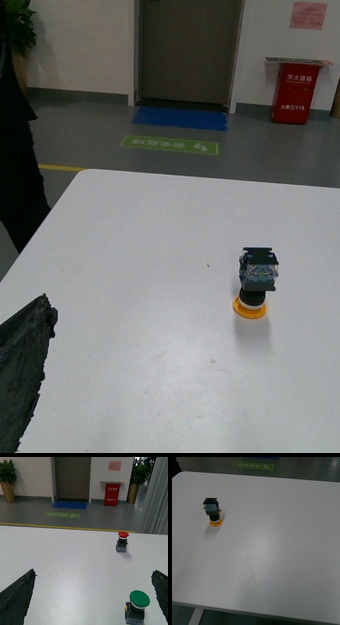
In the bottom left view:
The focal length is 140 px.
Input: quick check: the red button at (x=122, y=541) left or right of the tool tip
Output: right
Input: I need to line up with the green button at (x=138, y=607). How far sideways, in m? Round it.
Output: right 0.10
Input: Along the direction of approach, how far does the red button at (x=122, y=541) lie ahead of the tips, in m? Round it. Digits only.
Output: 0.37
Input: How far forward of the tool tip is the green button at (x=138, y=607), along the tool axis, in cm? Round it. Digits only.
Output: 9
